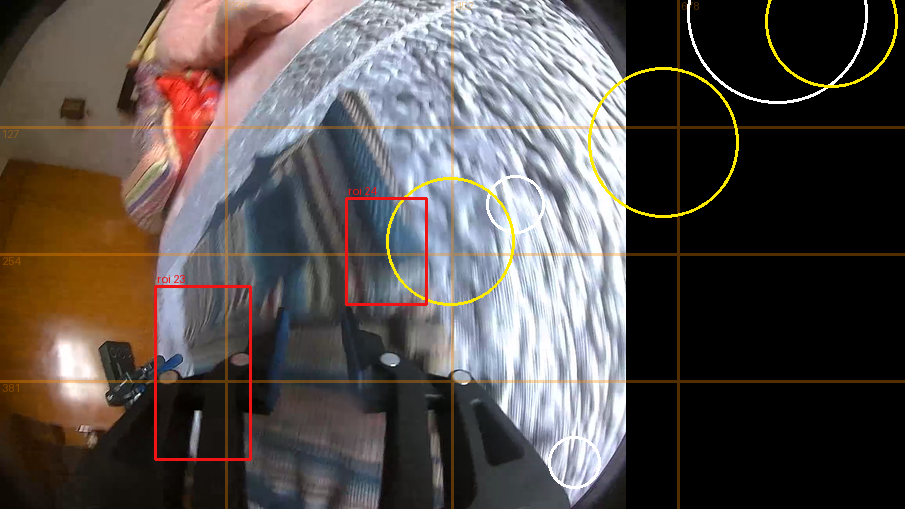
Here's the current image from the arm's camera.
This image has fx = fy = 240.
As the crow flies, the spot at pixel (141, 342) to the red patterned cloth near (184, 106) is 1795mm.
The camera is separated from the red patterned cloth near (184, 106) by 566mm.
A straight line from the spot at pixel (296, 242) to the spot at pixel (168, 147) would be 637mm long.
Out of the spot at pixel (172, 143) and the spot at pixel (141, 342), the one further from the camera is the spot at pixel (141, 342).
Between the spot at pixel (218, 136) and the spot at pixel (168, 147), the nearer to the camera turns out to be the spot at pixel (218, 136).
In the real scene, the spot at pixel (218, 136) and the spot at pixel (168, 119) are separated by 301mm, point to point.
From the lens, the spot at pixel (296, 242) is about 206mm away.
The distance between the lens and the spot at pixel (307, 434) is 171mm.
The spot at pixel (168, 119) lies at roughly 562mm from the camera.
